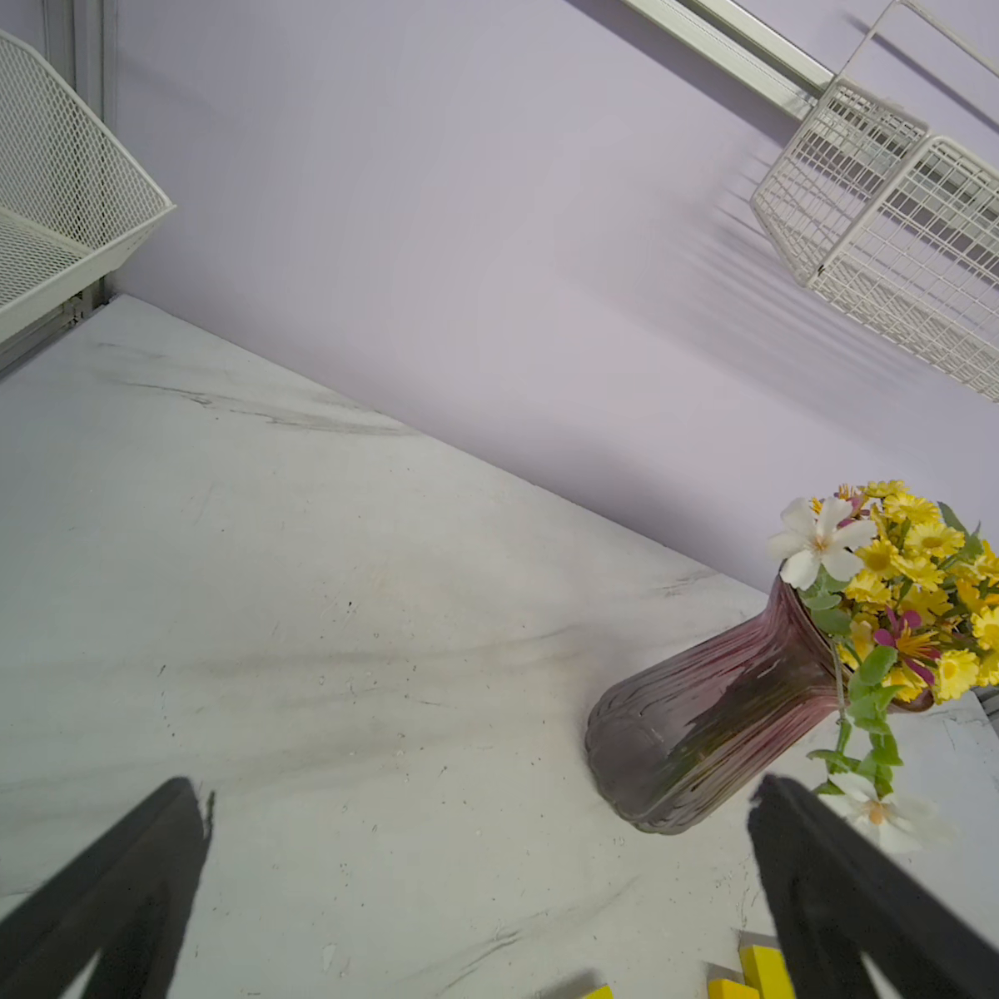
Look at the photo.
### alignment move for the yellow block at (763, 962) (millimeters)? Just the number. Count right and down as positive.
192, 360

### How far ahead, along the approach direction, is the yellow block at (763, 962) from the gripper fingers (millimeters)? Just the number.
146

